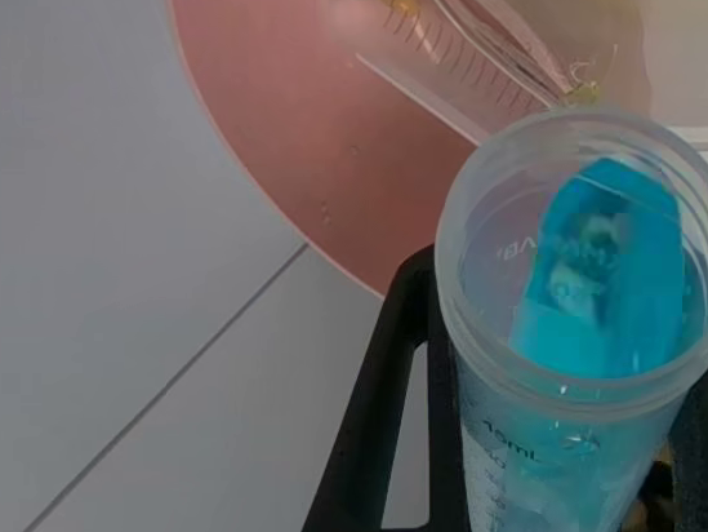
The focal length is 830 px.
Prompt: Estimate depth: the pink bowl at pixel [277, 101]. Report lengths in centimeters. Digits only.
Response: 28.7

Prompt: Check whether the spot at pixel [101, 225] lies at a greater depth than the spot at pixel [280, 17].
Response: yes

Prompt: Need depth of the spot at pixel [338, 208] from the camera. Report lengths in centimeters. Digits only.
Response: 29.8

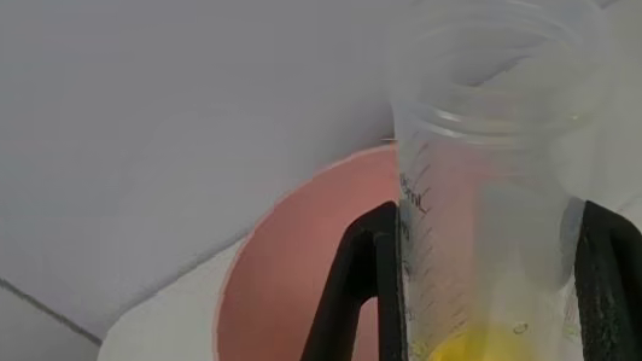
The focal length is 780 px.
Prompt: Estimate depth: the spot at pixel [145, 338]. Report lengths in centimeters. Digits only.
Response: 46.2

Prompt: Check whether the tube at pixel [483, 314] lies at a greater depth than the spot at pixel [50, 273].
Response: no

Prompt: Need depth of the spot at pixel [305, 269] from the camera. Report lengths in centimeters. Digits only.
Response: 38.3

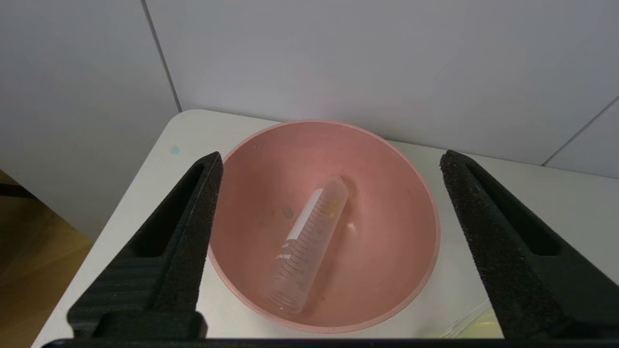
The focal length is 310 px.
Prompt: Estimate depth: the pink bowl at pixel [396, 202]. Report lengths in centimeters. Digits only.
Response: 23.6

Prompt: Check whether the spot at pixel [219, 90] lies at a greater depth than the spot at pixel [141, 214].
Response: yes

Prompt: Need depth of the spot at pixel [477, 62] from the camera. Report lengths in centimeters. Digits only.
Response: 25.0

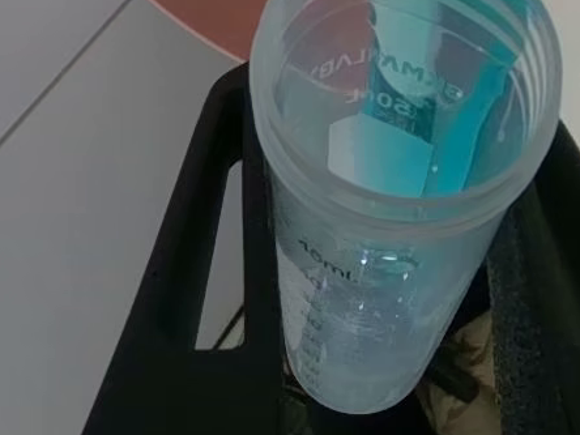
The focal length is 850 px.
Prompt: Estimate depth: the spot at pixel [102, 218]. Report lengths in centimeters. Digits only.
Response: 50.9

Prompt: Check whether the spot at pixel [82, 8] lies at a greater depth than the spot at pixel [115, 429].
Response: yes

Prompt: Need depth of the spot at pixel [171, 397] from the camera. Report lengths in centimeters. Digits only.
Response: 7.7

